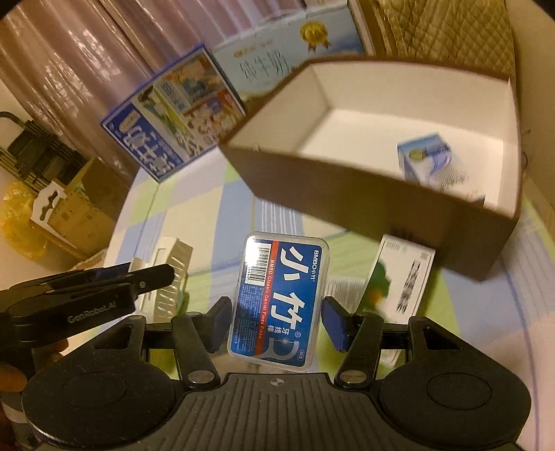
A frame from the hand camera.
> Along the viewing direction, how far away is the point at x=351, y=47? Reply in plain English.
Looks like 0.331 m.
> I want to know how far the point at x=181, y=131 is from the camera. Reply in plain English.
Roughly 0.506 m.
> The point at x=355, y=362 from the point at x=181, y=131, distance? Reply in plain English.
Somewhere around 0.569 m.
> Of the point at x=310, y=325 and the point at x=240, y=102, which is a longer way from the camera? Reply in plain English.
It's the point at x=240, y=102.
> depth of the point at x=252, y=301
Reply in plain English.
0.136 m.
